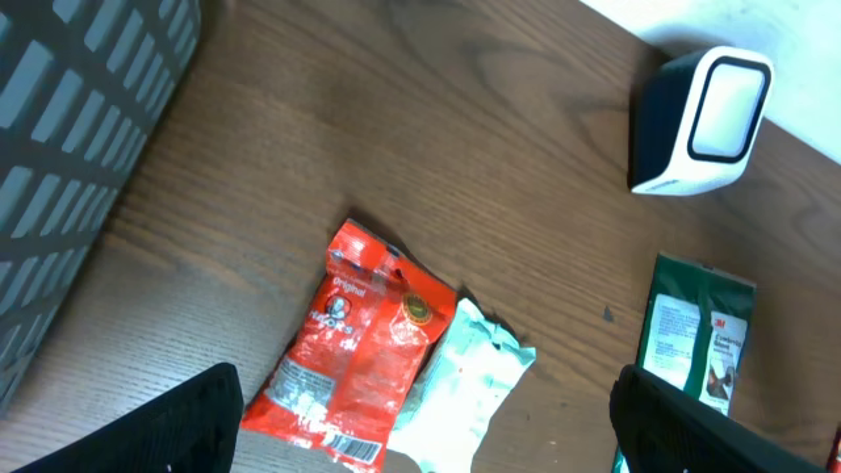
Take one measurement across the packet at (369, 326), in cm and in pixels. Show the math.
Real size: about 15.2 cm
Opposite edges: (310, 446), (405, 256)
Apparent size = sqrt((405 - 310)^2 + (446 - 256)^2) = 212 px
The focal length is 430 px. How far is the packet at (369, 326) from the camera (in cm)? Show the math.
Depth = focal length * real size / apparent size = 430 * 15.2 / 212 = 30.8 cm
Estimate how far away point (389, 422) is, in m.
0.31
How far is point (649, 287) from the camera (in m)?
0.43
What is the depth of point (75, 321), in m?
0.28
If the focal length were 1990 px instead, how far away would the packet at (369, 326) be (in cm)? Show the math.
Depth = focal length * real size / apparent size = 1990 * 15.2 / 212 = 142.7 cm
